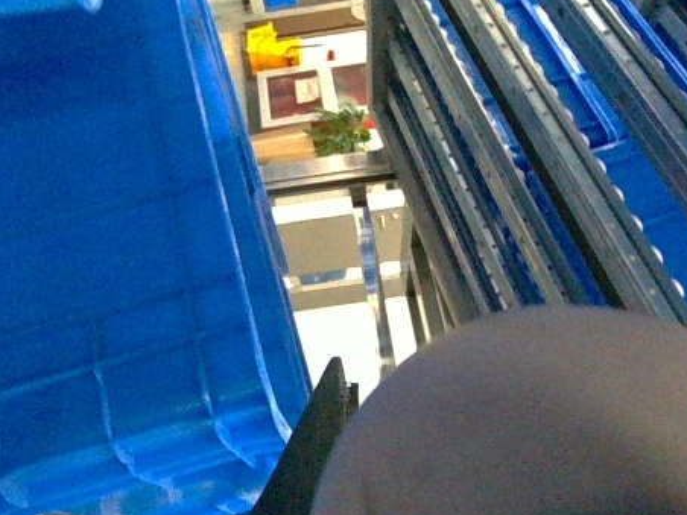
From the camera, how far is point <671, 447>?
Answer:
6.6 cm
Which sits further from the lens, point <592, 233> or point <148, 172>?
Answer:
Point <592, 233>
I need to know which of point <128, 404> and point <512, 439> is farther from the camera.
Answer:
Point <128, 404>
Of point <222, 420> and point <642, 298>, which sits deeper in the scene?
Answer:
Point <642, 298>
